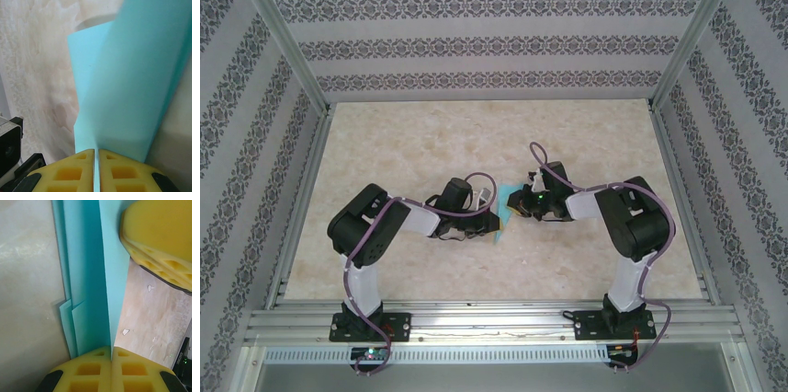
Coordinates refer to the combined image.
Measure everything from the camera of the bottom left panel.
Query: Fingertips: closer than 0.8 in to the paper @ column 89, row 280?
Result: No
